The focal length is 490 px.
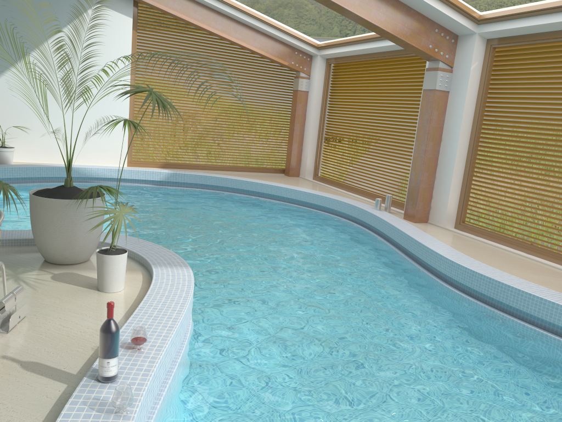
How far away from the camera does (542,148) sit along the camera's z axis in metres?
6.87

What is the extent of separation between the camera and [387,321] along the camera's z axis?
4.64 m

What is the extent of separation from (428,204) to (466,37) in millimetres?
2691

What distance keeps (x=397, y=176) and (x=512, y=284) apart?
39.2 feet

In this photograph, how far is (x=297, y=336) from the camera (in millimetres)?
4130

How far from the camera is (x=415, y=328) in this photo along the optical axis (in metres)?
4.53

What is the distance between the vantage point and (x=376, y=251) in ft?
23.3

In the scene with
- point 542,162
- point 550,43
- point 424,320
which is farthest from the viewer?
point 542,162

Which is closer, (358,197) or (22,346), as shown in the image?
(22,346)

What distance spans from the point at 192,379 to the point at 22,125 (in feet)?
29.1

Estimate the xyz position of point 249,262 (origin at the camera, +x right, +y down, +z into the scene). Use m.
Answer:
(-0.38, 0.64, 5.99)

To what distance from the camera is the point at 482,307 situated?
525cm

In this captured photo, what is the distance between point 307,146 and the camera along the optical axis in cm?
1234

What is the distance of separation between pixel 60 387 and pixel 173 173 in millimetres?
8343

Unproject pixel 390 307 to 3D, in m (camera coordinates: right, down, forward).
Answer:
(1.12, 0.99, 5.00)

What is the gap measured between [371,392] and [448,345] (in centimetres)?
120

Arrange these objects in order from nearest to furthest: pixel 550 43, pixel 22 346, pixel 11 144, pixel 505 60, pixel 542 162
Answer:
pixel 22 346, pixel 550 43, pixel 505 60, pixel 11 144, pixel 542 162

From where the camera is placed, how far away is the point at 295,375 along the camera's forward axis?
351cm

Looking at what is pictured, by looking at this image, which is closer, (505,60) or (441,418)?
(441,418)

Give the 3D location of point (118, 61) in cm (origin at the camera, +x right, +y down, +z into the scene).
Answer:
(-355, -326, 1066)

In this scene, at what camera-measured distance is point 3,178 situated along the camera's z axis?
363 inches

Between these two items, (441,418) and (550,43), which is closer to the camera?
(441,418)

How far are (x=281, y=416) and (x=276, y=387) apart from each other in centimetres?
33
